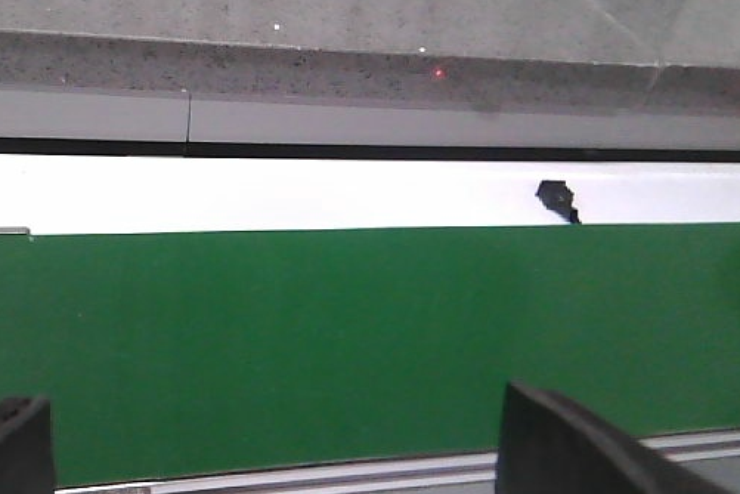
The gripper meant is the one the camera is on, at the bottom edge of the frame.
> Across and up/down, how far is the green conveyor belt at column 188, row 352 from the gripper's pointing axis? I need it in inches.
1.5 in left, then 3.1 in down
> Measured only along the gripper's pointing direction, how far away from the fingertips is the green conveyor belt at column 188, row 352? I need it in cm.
20.5 cm
